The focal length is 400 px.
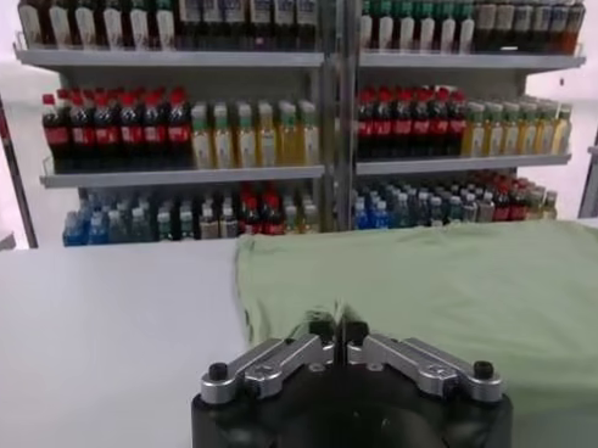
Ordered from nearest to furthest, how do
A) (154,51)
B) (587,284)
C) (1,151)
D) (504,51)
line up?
(587,284) < (154,51) < (504,51) < (1,151)

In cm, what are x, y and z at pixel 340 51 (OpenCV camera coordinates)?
(12.4, -50.9, 119.1)

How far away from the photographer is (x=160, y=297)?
1.446ft

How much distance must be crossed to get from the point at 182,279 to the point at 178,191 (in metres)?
1.177

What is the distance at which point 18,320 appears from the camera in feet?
1.312

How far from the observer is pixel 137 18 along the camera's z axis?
1.210 m

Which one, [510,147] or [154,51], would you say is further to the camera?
[510,147]

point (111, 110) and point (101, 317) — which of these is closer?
point (101, 317)

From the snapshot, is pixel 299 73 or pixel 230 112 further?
pixel 299 73

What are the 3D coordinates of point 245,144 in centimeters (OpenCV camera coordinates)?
(-17.7, -26.5, 135.3)

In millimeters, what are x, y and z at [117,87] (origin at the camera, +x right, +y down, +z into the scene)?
(-675, -509, 1521)

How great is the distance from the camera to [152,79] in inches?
60.26

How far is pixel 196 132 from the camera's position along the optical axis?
1321 mm

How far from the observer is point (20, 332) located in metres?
0.382

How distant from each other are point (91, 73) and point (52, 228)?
0.696 metres

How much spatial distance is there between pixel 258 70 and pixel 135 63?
0.503m

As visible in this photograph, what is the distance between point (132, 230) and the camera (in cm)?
137.1

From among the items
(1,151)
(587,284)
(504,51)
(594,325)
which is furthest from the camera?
(1,151)

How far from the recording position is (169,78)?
1541mm

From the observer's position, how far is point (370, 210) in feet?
4.924

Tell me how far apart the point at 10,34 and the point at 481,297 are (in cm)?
191.7

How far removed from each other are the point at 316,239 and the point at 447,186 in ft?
4.137

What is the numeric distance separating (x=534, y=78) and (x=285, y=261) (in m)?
1.752
